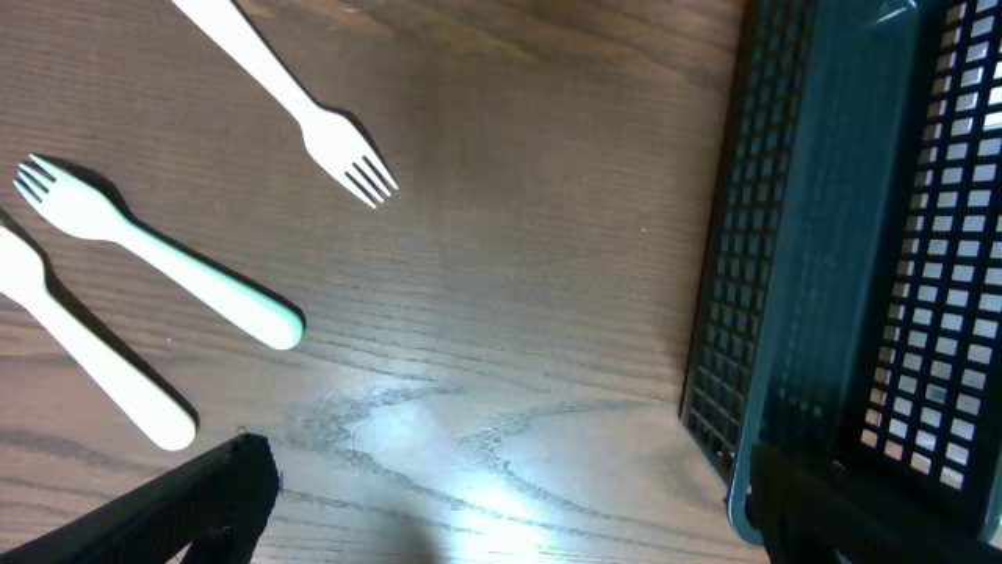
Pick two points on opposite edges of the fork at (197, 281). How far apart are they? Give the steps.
Real span ≈ 15.8 cm
Endpoints: (18, 173), (297, 341)
Span in the image = √((297 - 18)² + (341 - 173)²) = 326 px
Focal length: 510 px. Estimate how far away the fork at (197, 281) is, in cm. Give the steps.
Distance = focal length × real span / span in the image = 510 × 15.8 / 326 = 24.7 cm
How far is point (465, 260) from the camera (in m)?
0.278
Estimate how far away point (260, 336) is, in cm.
26.9
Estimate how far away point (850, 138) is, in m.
0.288
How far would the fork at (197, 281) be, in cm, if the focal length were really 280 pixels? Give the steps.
Distance = focal length × real span / span in the image = 280 × 15.8 / 326 = 13.6 cm
